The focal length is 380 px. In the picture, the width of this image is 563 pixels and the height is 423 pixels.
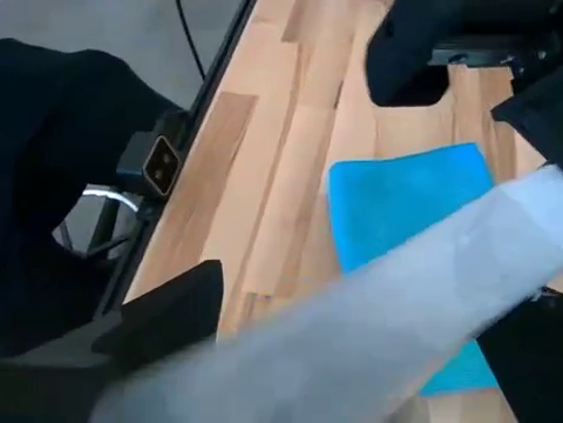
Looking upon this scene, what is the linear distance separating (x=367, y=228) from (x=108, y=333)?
273 mm

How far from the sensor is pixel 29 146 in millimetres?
567

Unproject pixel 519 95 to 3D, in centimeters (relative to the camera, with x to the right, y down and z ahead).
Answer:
(9.8, -4.8, 14.8)

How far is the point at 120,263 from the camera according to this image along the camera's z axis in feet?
1.14

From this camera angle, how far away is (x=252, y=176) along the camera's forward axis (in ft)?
1.22

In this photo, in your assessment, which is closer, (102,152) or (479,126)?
(479,126)

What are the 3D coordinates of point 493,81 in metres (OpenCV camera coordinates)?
(0.235, -0.144, 0.402)

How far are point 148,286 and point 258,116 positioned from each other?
20.3 centimetres

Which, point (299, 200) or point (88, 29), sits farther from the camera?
point (88, 29)

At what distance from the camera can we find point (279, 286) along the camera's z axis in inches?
12.37

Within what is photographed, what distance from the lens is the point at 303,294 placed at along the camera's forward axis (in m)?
0.31

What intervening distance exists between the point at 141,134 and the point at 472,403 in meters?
0.34

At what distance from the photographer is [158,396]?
69mm

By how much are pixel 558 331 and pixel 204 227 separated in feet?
1.02

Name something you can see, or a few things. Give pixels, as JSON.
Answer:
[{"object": "clear plastic bottle", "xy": [407, 307]}]

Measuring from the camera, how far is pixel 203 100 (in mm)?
431

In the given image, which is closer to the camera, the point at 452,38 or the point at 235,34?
the point at 452,38

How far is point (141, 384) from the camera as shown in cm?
6.3
